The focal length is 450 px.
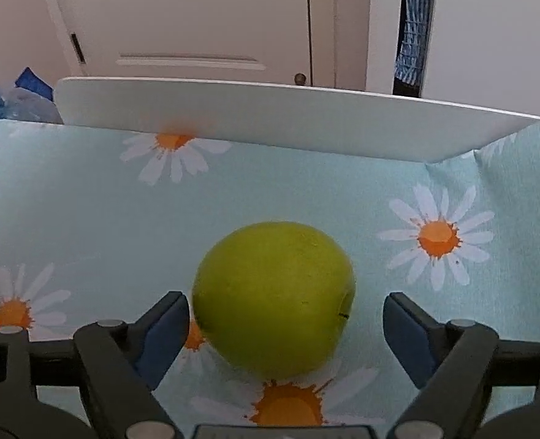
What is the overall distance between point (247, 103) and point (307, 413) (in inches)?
5.79

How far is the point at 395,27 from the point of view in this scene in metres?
0.247

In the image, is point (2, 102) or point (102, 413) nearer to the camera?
point (102, 413)

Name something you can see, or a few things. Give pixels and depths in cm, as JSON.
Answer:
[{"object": "green apple", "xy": [274, 297], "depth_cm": 13.6}]

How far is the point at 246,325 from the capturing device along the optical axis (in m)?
0.138

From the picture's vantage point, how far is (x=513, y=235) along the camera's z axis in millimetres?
171

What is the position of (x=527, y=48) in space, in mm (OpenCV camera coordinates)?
(154, -101, 228)

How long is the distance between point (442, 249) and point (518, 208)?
39 mm

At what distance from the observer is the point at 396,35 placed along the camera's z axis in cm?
25.2

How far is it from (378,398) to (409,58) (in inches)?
8.09

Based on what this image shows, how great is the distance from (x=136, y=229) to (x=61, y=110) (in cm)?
10.6

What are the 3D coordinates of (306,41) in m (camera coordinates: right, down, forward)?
(0.097, -0.476, 1.159)

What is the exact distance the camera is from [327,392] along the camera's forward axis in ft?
0.533

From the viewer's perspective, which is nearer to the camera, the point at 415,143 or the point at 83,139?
the point at 415,143

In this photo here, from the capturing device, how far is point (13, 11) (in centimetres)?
109.9

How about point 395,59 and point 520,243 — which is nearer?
point 520,243

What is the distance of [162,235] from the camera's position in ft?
0.699

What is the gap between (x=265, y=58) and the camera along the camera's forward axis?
4.065 ft
